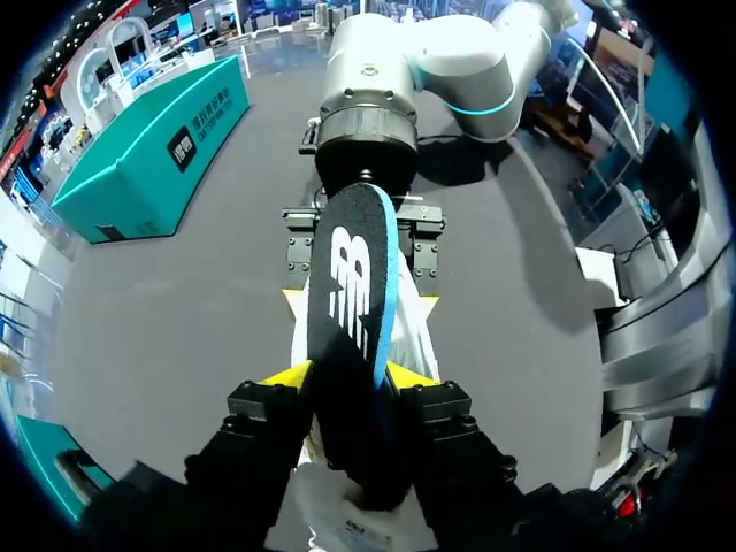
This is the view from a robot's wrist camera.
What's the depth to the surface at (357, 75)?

16.2 cm

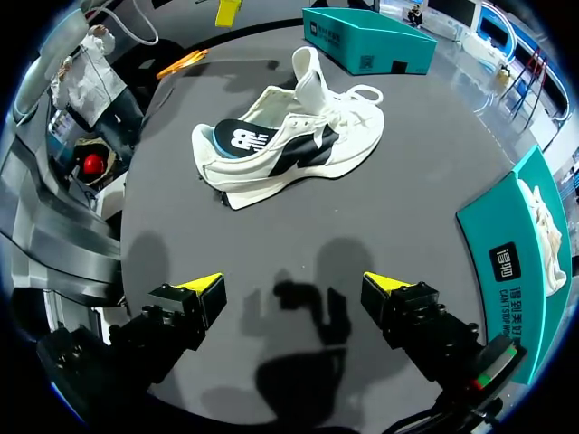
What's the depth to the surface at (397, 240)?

23.4 cm

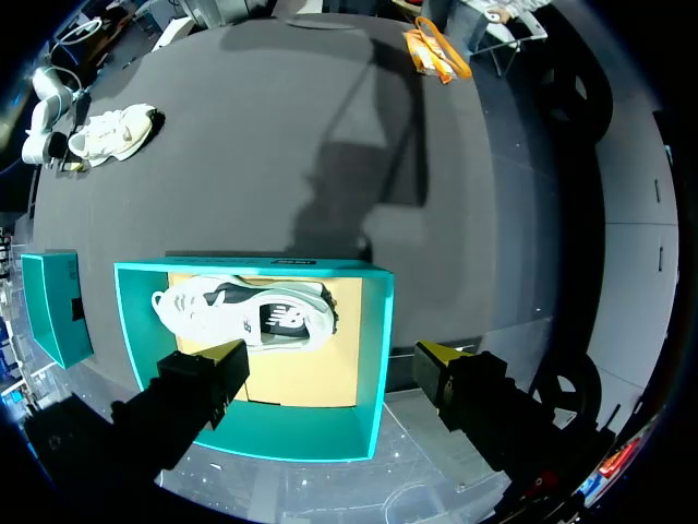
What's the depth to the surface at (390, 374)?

39.7 cm

